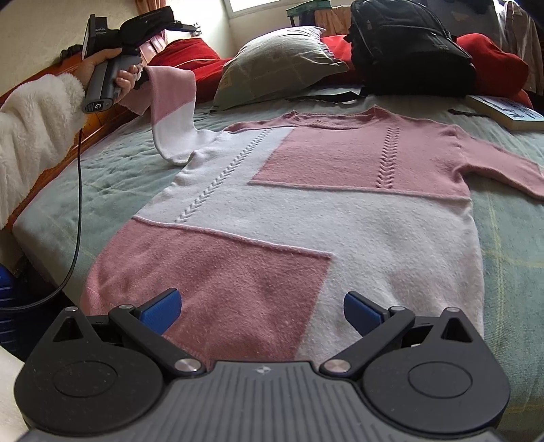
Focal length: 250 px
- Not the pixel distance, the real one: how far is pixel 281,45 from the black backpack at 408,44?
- 42.5 centimetres
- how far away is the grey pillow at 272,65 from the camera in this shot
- 65.3 centimetres
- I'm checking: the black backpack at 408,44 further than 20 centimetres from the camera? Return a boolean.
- true
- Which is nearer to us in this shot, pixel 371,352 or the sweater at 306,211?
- pixel 371,352
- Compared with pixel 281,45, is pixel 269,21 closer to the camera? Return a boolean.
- false
